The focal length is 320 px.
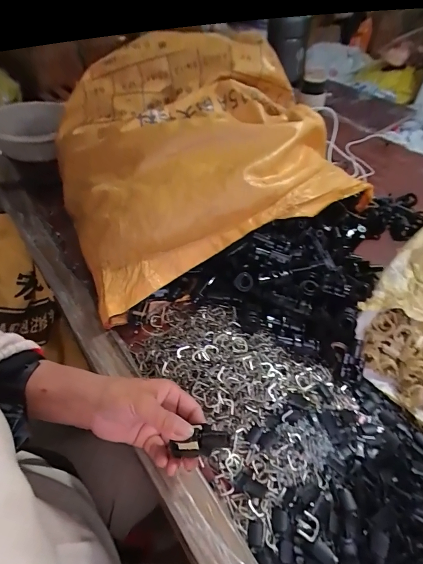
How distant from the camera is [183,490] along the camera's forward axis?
1.032ft

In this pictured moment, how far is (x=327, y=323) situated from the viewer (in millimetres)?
408

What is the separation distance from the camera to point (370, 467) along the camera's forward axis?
12.94 inches

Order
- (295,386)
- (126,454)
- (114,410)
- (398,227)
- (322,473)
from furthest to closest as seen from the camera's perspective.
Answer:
(398,227)
(126,454)
(295,386)
(322,473)
(114,410)

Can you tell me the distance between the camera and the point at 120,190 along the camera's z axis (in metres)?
0.479

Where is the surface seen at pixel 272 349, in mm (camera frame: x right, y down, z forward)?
(77, 85, 408)

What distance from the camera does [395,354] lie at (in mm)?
403

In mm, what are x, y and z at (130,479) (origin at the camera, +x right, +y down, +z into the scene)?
(-104, 256, 418)

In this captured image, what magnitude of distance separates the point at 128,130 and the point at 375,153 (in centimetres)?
66.8

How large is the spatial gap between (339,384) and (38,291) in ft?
3.040

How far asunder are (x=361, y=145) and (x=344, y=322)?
0.661m

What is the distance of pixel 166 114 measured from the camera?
0.566m

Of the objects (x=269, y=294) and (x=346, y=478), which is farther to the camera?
(x=269, y=294)

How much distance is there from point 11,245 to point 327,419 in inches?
37.41

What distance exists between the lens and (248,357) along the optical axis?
1.288ft

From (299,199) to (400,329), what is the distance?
0.750 ft

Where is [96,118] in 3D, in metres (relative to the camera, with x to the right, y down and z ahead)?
(-0.220, -0.312, 0.617)

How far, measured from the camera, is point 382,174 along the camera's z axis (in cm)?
77.9

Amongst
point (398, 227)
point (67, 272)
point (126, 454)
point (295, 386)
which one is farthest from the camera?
point (398, 227)

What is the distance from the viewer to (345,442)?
1.137 feet

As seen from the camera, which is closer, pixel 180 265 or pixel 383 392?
pixel 383 392

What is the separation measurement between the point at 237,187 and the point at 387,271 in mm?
233

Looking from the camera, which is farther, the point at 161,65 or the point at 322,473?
the point at 161,65
